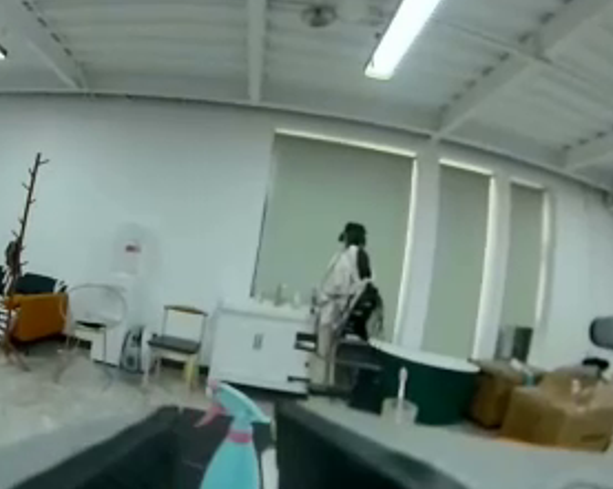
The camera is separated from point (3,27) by 5.8ft.
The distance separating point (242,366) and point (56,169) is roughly 8.7ft.
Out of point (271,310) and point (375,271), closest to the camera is point (271,310).
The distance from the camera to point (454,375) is 8.9ft.
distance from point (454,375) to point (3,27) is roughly 15.9ft
